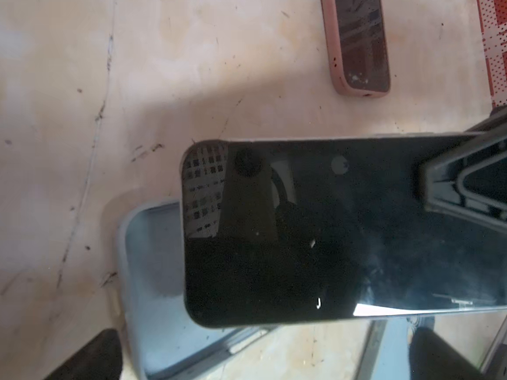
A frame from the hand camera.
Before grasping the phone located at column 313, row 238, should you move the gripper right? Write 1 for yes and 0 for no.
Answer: 1
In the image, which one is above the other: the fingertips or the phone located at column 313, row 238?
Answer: the phone located at column 313, row 238
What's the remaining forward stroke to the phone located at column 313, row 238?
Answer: 0.033m
